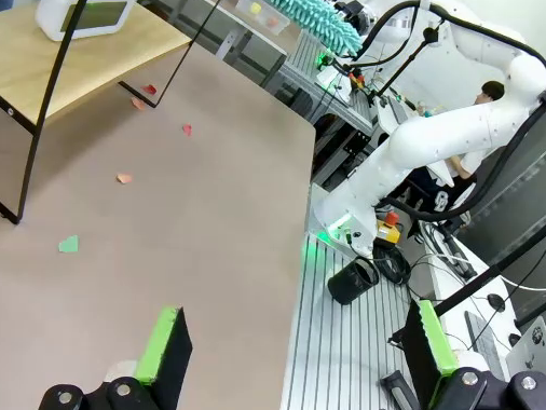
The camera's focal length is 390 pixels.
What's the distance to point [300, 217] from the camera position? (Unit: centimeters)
79.9 centimeters
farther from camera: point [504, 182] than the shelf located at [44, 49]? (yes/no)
yes
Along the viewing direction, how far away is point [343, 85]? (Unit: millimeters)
2021 millimeters
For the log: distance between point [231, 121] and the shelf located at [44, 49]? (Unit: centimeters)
52.1 centimeters
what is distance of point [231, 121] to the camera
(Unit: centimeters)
87.9 centimeters
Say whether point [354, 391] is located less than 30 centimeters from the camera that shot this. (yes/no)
no
